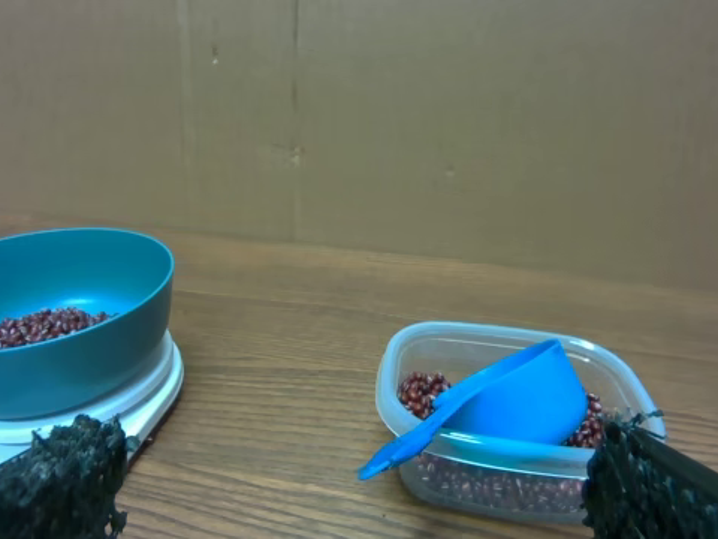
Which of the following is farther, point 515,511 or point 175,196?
point 175,196

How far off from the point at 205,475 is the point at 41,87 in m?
0.57

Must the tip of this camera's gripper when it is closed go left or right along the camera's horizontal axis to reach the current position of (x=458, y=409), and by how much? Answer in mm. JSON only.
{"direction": "right", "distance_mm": 53}

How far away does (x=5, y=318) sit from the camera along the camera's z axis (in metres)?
0.37

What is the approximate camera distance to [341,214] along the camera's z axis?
2.053 ft

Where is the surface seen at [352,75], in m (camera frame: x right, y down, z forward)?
(-0.008, -0.222, 0.554)

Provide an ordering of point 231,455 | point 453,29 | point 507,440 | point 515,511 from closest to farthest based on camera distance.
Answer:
1. point 507,440
2. point 515,511
3. point 231,455
4. point 453,29

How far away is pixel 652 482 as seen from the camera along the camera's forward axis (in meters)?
0.08

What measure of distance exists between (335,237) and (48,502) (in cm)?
57.3

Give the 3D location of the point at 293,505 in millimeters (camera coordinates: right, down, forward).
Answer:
(-39, 142, 292)

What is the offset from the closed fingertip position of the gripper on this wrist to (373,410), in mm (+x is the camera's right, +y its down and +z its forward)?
(10, 72, 272)

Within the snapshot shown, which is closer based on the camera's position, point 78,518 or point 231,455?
point 78,518

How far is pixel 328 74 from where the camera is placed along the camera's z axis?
1.828 ft

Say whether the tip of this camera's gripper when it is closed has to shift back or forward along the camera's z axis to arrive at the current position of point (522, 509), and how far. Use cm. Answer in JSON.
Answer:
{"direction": "forward", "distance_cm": 17.7}

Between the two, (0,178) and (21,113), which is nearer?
(21,113)

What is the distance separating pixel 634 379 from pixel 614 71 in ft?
1.20

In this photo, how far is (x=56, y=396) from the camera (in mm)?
279

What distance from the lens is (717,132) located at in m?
0.52

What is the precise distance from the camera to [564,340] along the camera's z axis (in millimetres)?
336

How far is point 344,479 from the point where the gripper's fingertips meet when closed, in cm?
23.6

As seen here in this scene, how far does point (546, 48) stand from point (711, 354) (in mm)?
348

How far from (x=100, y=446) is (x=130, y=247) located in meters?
0.33

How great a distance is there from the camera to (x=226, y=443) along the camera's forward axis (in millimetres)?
332

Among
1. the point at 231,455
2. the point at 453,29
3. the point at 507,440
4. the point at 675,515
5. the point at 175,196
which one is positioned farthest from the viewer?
the point at 175,196

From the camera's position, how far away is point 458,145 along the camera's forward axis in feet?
1.86

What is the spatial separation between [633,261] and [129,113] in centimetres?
65.7

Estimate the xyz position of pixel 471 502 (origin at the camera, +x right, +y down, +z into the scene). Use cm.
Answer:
(6.5, 13.4, 27.8)
